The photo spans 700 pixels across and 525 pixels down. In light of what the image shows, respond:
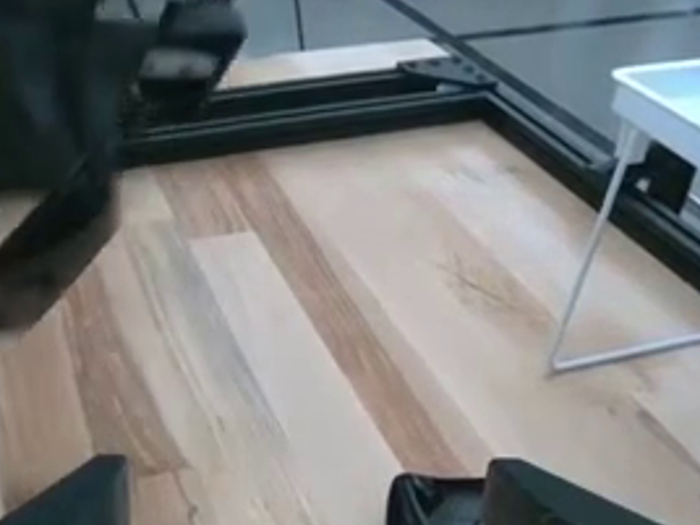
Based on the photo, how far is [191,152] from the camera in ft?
2.062

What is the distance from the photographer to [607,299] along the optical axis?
52.3cm

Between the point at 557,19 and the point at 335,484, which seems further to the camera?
the point at 557,19

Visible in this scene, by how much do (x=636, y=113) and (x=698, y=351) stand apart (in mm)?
174

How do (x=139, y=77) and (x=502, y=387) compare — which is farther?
(x=502, y=387)

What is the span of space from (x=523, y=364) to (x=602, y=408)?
0.046 metres

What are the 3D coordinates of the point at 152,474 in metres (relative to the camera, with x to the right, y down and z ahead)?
(-0.089, 0.096, 0.372)

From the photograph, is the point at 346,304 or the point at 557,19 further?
the point at 557,19

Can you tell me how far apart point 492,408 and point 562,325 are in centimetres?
6.1

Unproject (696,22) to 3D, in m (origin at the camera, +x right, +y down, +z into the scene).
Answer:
(1.316, -0.916, 3.617)

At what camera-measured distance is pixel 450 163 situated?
2.144 ft

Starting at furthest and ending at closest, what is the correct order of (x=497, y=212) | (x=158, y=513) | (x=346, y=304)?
(x=497, y=212) > (x=346, y=304) > (x=158, y=513)

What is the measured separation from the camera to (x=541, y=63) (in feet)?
10.334

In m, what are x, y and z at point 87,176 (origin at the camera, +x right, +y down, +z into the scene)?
(-0.104, -0.034, 0.332)

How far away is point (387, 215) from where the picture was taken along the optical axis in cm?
58.4

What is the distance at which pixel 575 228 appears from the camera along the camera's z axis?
23.13 inches

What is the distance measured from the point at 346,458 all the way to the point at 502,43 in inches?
122.04

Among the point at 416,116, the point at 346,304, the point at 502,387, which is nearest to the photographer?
the point at 502,387

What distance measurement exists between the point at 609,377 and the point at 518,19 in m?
3.259

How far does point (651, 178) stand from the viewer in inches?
23.72

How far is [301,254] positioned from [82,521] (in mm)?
457

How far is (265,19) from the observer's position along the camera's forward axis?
3.413 meters

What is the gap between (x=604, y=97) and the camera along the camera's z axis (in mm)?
2928
